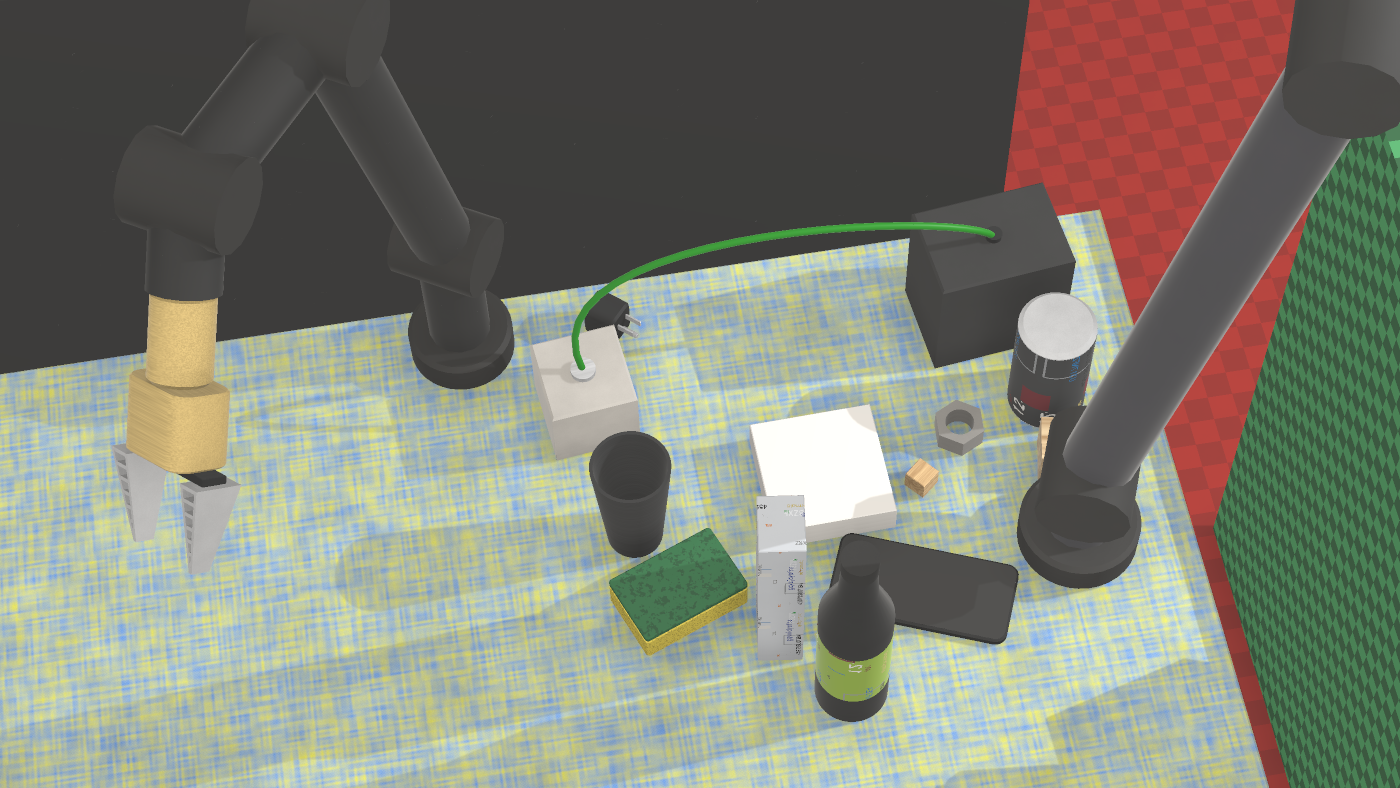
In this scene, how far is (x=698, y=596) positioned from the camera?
2297mm

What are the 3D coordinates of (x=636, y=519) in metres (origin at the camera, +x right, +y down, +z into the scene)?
(-0.052, 0.102, 2.281)

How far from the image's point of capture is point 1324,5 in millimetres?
1726

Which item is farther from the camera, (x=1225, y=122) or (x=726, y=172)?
(x=1225, y=122)

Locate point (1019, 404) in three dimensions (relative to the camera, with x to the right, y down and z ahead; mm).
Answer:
(273, 9, 2395)

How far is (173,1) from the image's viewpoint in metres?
2.530

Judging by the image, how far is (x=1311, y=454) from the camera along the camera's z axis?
107.18 inches

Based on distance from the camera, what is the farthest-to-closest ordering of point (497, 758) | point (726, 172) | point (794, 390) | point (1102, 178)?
point (1102, 178) → point (726, 172) → point (794, 390) → point (497, 758)

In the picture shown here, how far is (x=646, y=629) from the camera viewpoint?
2.283 metres

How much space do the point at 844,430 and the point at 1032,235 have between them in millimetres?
229

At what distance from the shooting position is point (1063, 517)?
2.249 metres

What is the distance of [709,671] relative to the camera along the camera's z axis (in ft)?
7.546

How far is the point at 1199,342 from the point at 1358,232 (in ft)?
1.708

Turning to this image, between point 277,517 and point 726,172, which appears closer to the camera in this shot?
point 277,517

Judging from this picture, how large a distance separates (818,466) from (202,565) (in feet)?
2.039

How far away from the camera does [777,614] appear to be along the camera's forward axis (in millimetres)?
2230

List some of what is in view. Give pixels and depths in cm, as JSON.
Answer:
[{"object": "bottle", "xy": [854, 638], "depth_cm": 215.0}, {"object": "sponge", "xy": [678, 591], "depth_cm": 230.0}]

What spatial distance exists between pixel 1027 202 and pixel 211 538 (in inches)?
31.94
